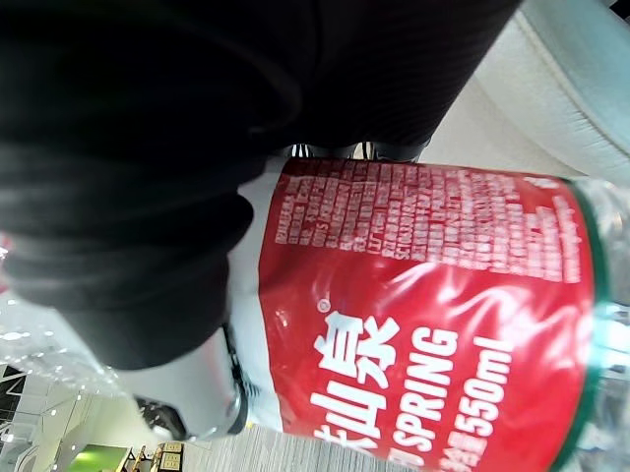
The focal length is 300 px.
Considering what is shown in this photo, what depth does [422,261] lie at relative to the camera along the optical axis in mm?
67

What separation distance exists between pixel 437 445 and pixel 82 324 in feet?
0.27

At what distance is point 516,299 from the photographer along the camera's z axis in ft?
0.20

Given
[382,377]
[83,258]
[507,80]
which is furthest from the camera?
[507,80]

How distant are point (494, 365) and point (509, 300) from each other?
0.01 meters

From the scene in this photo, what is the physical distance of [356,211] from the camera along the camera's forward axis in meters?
0.07

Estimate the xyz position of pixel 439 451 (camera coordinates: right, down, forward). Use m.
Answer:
(0.031, 0.048, 0.070)

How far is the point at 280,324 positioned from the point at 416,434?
4.1 centimetres

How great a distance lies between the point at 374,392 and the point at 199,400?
0.138 feet

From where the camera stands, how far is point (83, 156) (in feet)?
0.12

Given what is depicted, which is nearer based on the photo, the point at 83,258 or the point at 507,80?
the point at 83,258

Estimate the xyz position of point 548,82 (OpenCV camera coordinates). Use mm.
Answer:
(217, -149, 263)

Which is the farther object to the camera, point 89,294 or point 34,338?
point 34,338

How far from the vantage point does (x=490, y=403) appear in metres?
0.06

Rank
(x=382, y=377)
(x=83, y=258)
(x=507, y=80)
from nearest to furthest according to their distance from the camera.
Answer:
1. (x=83, y=258)
2. (x=382, y=377)
3. (x=507, y=80)

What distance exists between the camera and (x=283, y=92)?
0.159ft

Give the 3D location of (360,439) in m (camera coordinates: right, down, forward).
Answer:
(0.014, 0.048, 0.075)

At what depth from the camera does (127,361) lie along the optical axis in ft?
0.20

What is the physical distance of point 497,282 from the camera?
0.207ft

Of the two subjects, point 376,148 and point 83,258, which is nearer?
point 83,258

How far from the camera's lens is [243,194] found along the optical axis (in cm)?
7.5

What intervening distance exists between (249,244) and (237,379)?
0.126ft

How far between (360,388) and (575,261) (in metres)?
0.05
